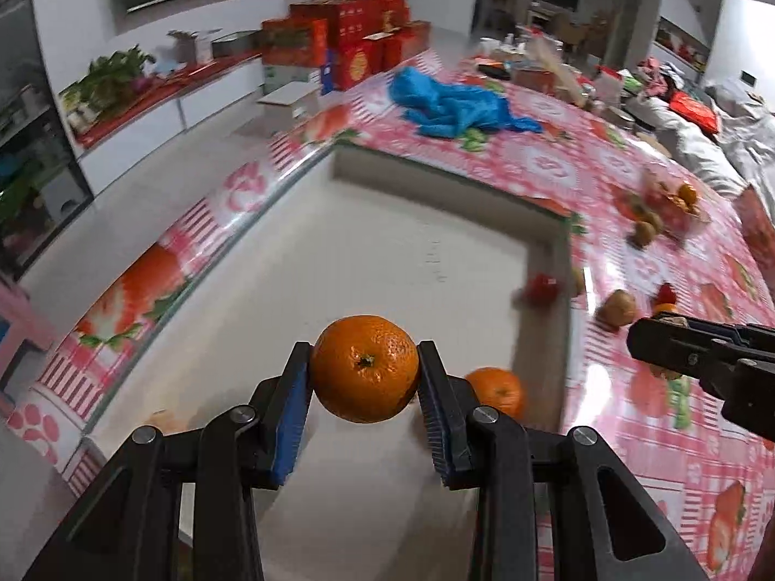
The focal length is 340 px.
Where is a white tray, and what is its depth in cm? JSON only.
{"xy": [415, 244], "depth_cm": 25.0}
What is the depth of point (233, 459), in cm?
6.1
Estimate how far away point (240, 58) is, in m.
1.475
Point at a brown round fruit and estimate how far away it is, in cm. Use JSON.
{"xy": [363, 369], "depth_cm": 9.7}
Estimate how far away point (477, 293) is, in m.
0.223
